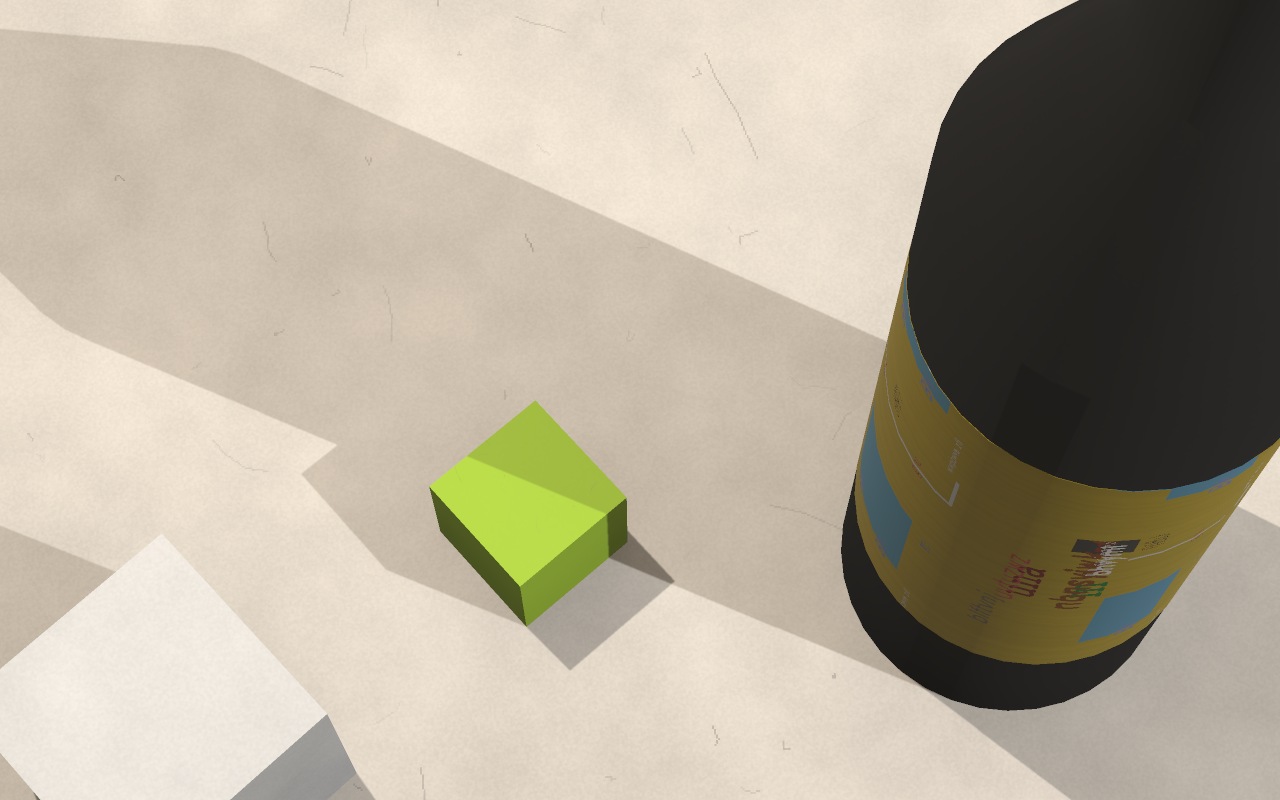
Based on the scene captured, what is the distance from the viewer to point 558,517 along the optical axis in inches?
20.77

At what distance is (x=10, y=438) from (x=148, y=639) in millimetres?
98

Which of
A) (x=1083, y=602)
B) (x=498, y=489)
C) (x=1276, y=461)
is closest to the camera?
(x=1083, y=602)

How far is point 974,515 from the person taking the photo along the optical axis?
1.442ft

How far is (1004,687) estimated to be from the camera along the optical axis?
0.525 meters

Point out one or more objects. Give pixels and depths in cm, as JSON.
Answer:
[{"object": "cube", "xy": [530, 512], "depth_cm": 52.8}]

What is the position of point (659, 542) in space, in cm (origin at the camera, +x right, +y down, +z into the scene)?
(0.5, 3.4, 55.9)

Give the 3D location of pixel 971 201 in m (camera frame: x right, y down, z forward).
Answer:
(0.052, -0.031, 0.373)

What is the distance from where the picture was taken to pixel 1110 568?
1.458ft

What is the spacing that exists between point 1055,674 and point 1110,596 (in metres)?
0.057

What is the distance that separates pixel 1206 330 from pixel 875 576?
0.558ft

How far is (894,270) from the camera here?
585 millimetres

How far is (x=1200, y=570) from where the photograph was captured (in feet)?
1.823

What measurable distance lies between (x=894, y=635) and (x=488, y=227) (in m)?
0.148

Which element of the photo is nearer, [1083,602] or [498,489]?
[1083,602]

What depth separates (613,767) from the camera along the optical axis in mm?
538

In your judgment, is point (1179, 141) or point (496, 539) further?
point (496, 539)

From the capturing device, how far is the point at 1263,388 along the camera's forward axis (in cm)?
36.9
